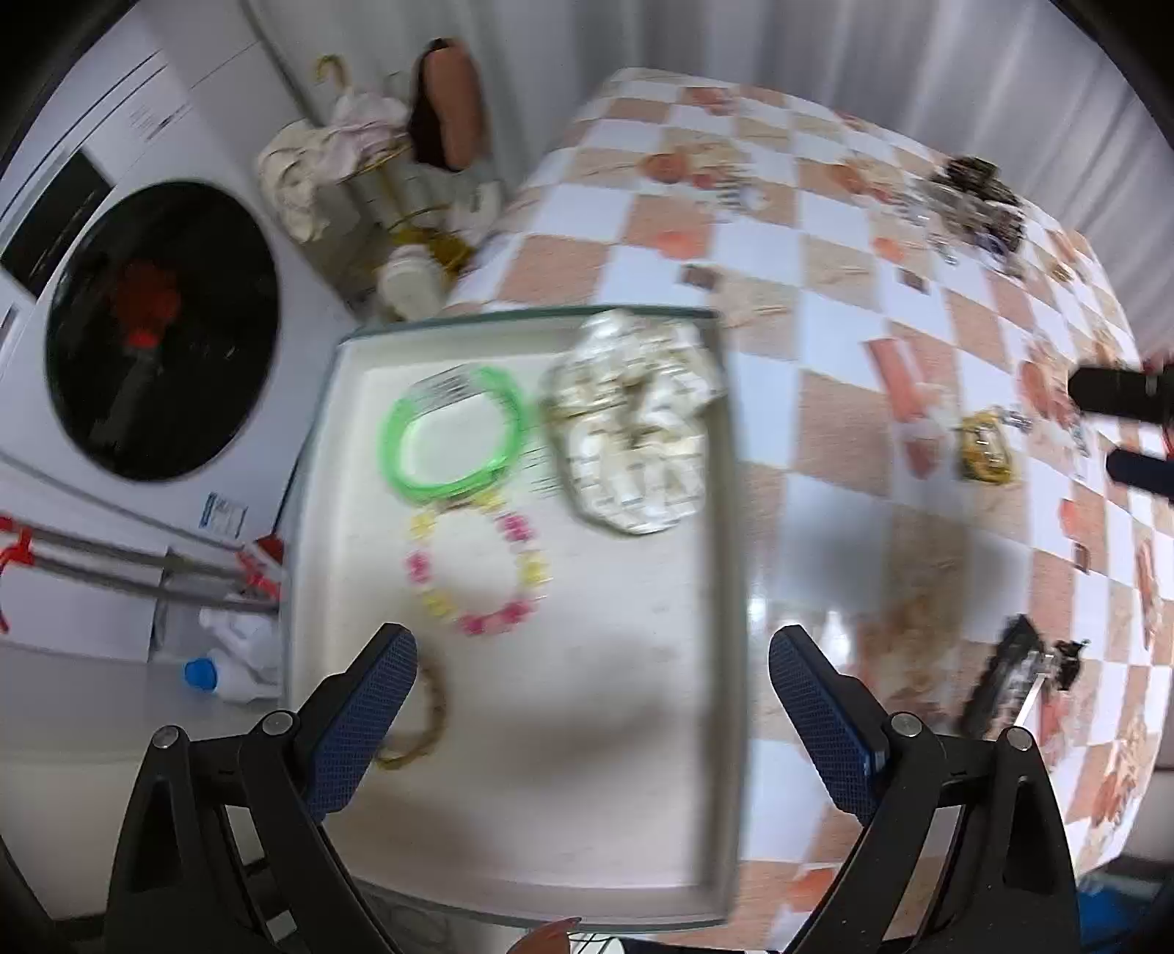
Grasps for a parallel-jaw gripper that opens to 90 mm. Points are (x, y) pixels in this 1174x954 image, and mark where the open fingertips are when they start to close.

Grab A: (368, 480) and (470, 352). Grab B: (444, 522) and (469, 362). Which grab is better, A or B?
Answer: B

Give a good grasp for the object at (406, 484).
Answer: [[390, 495], [523, 382]]

